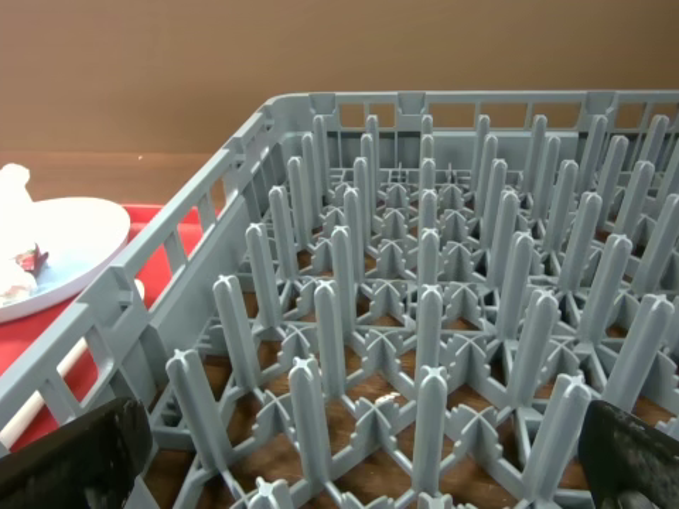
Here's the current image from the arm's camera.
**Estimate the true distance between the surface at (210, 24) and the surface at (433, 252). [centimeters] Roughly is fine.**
Around 44 cm

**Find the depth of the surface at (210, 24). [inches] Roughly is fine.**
Around 22 in

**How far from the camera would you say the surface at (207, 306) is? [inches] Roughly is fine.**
Around 13 in

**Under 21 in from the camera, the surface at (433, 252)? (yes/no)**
Yes

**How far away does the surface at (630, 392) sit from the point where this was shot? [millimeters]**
Around 230 mm

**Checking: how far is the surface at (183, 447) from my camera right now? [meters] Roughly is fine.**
Around 0.25 m

